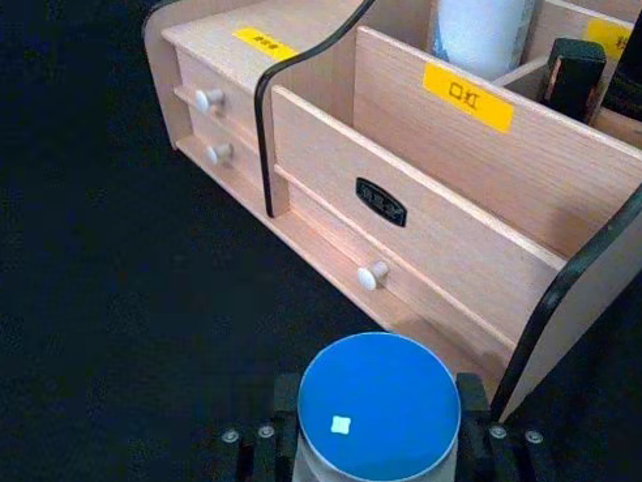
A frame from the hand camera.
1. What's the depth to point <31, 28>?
~51.4cm.
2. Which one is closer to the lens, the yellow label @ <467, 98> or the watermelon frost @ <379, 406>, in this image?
The watermelon frost.
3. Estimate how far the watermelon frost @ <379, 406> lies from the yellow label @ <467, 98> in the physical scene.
~14.6cm.
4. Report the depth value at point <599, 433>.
~21.2cm.
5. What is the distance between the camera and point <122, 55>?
~47.5cm.
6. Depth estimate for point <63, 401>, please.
~23.5cm.
